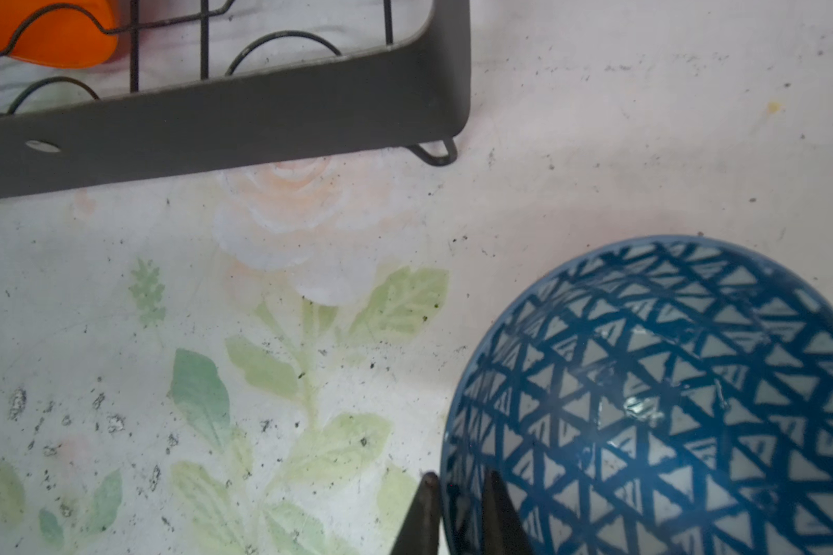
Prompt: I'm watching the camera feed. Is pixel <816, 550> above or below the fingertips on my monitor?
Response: Below.

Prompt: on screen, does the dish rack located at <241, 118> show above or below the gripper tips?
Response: Above.

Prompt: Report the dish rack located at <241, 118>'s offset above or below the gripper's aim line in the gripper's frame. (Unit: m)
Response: 0.083 m up.

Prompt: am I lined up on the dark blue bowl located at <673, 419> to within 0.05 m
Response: No.

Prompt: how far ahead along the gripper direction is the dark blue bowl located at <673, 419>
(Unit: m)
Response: 0.032 m.

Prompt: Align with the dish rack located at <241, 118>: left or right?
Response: Left.

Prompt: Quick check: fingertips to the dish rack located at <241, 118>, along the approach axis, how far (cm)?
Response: 6.5 cm.

